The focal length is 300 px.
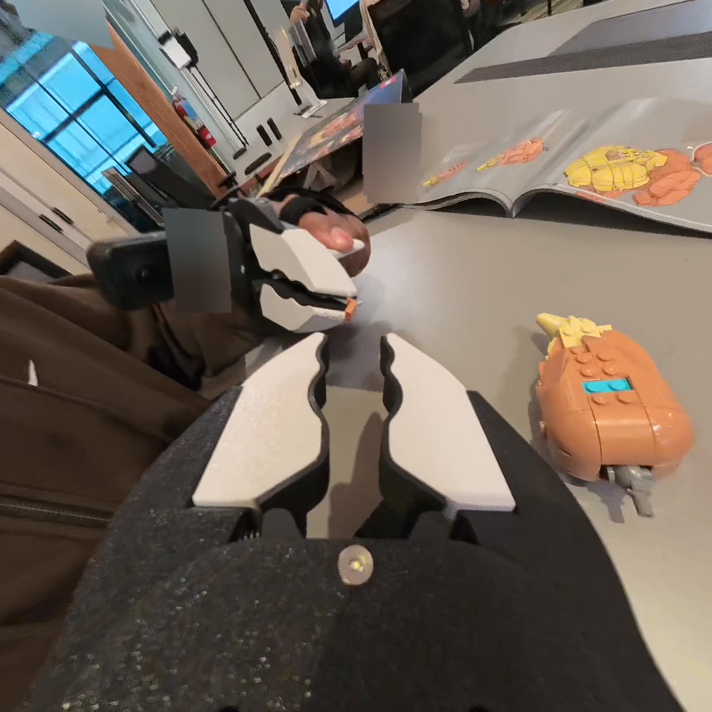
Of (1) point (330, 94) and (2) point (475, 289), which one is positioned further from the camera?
(1) point (330, 94)

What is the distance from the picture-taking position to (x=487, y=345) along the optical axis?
0.726 ft

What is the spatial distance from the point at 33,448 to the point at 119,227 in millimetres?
4326

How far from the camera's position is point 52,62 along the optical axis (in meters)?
3.561

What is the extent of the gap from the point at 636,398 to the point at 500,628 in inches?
4.70

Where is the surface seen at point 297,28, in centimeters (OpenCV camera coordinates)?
(-56.5, -314.7, 286.9)

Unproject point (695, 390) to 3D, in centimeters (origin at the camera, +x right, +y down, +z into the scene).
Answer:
(17.0, 1.7, 15.0)

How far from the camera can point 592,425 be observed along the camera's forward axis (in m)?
0.120

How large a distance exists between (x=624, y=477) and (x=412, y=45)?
96.01 inches

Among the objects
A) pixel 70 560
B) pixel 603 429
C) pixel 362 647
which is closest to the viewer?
pixel 362 647

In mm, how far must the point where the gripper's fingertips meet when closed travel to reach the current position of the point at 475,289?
162

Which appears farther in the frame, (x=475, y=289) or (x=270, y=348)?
(x=270, y=348)

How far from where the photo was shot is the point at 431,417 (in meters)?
0.085

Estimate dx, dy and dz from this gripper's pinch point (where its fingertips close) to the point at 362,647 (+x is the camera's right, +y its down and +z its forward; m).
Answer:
(0.001, 0.049, -0.103)

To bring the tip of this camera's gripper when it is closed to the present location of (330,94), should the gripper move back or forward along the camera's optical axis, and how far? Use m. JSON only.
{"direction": "forward", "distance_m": 3.258}

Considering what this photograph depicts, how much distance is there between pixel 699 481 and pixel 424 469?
15.1cm

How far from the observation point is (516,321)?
22.2cm

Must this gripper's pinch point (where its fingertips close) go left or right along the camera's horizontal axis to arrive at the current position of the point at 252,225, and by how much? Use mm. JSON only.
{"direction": "left", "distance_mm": 67}

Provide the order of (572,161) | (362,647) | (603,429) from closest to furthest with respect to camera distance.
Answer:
1. (362,647)
2. (603,429)
3. (572,161)

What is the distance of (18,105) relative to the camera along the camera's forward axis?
347.6 cm

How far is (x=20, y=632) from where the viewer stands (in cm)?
14.0

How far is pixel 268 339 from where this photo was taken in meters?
0.372

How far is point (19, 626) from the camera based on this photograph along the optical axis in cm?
14.1

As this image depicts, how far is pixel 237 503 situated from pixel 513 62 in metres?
0.766

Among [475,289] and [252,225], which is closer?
[252,225]

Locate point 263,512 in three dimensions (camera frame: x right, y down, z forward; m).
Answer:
(-0.019, 0.033, 0.063)

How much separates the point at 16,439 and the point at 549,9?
14.651 feet
